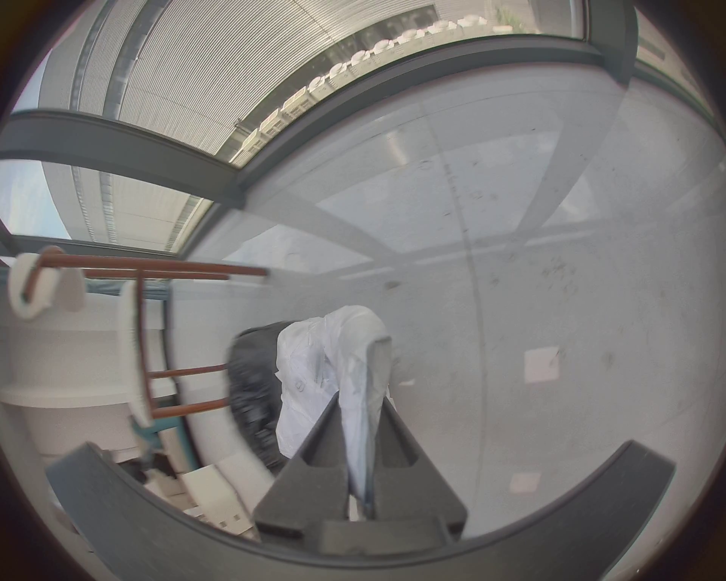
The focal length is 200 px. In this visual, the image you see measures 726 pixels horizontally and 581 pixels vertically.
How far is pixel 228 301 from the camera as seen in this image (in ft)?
2.654

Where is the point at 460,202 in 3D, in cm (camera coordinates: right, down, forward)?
(19.1, -17.3, 33.9)

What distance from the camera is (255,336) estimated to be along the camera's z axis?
27.3 centimetres

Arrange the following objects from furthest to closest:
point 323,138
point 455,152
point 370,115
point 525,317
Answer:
point 323,138 > point 370,115 > point 455,152 > point 525,317

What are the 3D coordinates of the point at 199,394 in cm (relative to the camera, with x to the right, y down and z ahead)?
(-135.0, 85.4, 119.5)

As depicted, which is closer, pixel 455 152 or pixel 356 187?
pixel 455 152

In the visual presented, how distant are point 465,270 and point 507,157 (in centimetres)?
24.9

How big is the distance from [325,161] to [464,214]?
16.89 inches

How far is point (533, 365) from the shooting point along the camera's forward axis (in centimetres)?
26.9

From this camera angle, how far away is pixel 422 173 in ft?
1.228

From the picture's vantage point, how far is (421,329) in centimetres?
38.1

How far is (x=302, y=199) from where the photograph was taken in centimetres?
55.8

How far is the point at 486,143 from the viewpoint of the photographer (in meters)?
0.302

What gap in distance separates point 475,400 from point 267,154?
0.961m

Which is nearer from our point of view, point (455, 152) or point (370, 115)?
point (455, 152)

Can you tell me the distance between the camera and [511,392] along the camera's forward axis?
286 mm

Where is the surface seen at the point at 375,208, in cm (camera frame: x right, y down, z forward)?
(2.9, -19.0, 43.3)

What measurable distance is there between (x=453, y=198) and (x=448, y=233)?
73 mm

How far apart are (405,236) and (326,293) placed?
0.246 meters

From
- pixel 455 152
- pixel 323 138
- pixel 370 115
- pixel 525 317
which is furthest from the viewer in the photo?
pixel 323 138

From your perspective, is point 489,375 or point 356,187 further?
point 356,187

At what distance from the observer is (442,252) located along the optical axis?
1.178 feet

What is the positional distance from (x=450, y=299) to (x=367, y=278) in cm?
18.5
